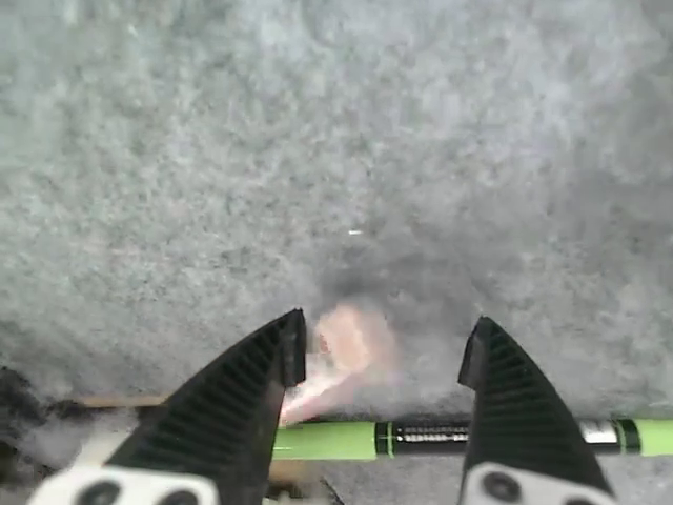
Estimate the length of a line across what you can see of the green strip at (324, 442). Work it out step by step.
True span ≈ 1.1 cm
Edges: (324, 423), (324, 459)
Apparent span = 459 - 423 = 36 px
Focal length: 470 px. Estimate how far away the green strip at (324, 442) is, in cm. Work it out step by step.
Depth = focal length · true span / apparent span = 470 · 1.1 / 36 = 14.4 cm
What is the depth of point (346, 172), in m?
0.10
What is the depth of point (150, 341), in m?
0.14
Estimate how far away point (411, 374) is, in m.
0.14
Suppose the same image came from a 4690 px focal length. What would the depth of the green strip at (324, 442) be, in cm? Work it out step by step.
Depth = focal length · true span / apparent span = 4690 · 1.1 / 36 = 143.3 cm
